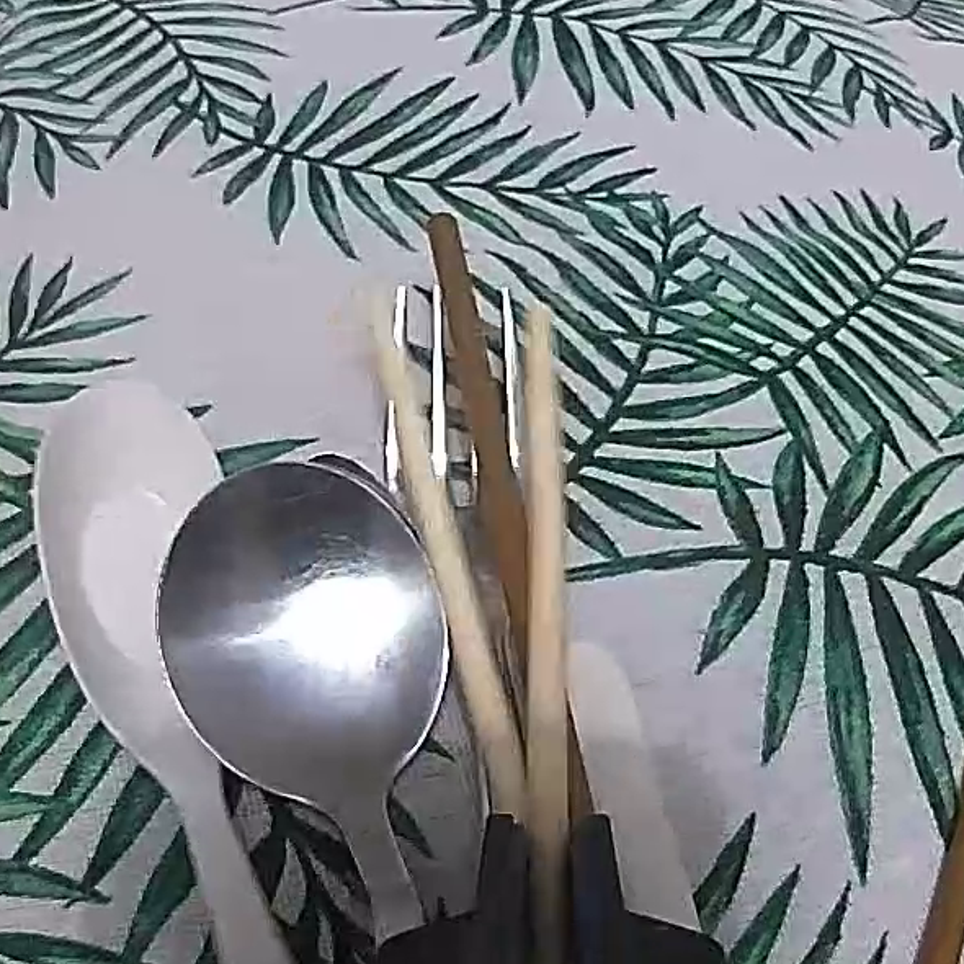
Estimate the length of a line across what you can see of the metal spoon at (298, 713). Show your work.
Actual size ≈ 3.7 cm
Edges: (215, 755), (446, 640)
Size in pixels = √((446 - 215)² + (755 - 640)²) = 258 px
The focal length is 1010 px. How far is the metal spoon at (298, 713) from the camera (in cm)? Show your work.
Distance from the camera = focal length · actual size / size in pixels = 1010 · 3.7 / 258 = 14.5 cm
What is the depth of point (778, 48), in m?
0.289
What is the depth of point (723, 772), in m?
0.156
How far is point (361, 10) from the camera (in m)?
0.263
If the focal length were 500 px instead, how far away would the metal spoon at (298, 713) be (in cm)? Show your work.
Distance from the camera = focal length · actual size / size in pixels = 500 · 3.7 / 258 = 7.2 cm
